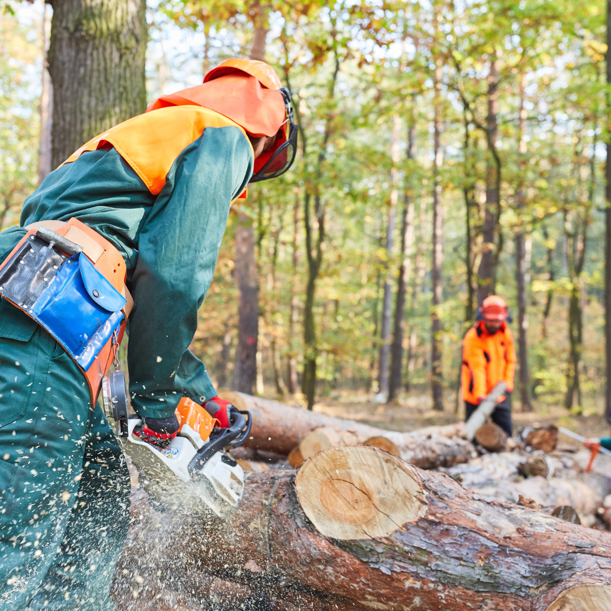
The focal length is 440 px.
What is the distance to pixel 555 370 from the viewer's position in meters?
18.1

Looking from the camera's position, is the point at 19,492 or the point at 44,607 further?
the point at 44,607

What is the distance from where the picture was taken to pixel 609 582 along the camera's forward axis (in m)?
1.44

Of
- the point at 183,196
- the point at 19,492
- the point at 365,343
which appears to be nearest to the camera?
the point at 19,492

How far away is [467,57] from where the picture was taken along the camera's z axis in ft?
27.0

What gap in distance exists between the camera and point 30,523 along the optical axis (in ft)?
4.09

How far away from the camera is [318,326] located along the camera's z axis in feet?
66.3

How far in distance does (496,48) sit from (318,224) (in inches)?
186

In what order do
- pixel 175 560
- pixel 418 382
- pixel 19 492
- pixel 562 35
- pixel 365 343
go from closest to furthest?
pixel 19 492, pixel 175 560, pixel 562 35, pixel 365 343, pixel 418 382

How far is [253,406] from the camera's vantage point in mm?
3670

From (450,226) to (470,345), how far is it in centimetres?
2839

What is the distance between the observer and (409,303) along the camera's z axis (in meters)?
26.6

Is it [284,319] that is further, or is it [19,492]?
[284,319]

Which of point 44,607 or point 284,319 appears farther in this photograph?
point 284,319

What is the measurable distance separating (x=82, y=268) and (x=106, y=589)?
127cm

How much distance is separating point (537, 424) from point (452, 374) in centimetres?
1619

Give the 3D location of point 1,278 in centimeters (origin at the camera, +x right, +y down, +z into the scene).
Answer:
(-82, -7, 118)

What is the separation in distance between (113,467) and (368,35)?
5966mm

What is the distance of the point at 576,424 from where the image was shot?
1016cm

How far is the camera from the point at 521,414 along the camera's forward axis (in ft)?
42.4

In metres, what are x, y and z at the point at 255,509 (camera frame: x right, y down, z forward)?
(-0.21, 0.87, 1.87)

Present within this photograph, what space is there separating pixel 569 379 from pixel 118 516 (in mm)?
16525

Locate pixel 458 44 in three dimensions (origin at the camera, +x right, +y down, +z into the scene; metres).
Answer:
(3.00, -5.12, 8.58)
